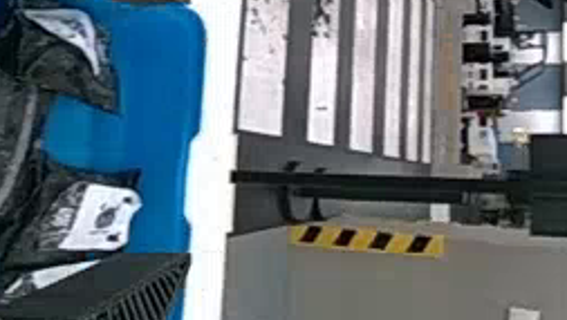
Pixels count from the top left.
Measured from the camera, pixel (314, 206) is 280.8 centimeters away.
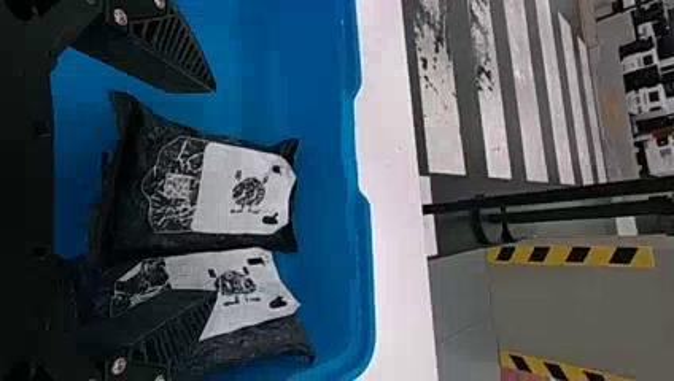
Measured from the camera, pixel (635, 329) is 165.6 centimeters away.
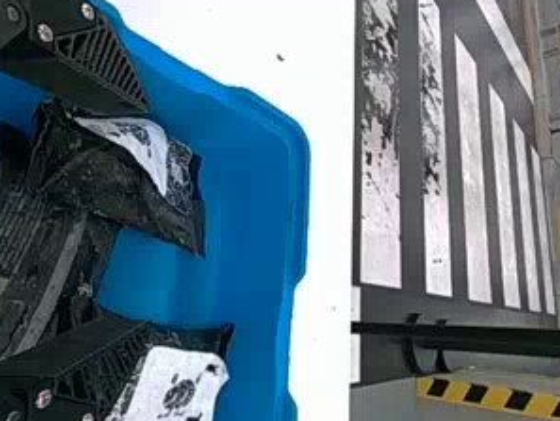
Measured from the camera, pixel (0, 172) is 19.2 centimeters away.
